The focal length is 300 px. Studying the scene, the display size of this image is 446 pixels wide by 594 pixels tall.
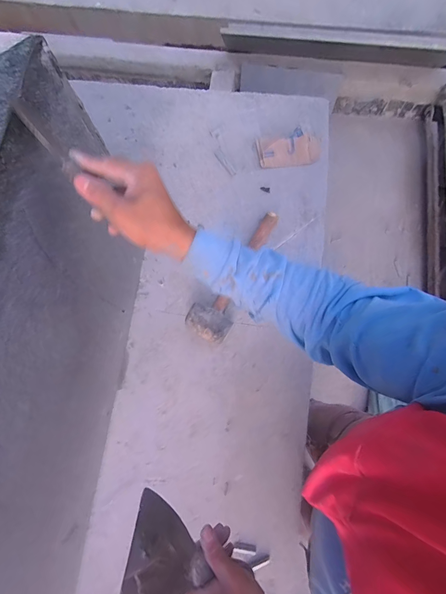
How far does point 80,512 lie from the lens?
56.0 centimetres

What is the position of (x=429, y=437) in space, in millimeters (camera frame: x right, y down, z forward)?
(130, 88, 186)

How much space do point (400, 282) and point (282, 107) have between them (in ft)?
3.770

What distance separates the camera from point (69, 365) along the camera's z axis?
0.442m

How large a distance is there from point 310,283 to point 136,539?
1.039 feet

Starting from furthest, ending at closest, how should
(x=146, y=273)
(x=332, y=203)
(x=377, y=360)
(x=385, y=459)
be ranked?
(x=332, y=203) > (x=146, y=273) > (x=377, y=360) > (x=385, y=459)

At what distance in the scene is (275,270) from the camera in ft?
1.117

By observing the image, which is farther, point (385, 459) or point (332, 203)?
point (332, 203)

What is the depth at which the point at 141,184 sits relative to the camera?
30.9cm

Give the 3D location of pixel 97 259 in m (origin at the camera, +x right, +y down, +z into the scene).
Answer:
(-0.211, -0.064, 0.499)

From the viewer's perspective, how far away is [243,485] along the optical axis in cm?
61.5

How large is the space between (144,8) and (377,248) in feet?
6.353

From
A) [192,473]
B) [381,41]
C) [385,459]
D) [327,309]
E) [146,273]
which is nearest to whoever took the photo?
[385,459]

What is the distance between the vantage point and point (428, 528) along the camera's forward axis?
0.537 feet

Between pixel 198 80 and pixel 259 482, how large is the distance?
182.0 cm

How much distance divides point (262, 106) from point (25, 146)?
0.698 meters

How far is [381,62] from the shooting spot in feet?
4.753

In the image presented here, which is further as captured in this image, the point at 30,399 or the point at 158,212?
the point at 30,399

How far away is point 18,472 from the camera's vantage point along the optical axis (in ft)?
1.181

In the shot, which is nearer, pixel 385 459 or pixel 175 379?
pixel 385 459

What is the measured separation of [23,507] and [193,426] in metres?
0.318

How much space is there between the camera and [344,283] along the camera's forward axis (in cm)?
34.8

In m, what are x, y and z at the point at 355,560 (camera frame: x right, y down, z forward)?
(0.090, 0.179, 0.202)
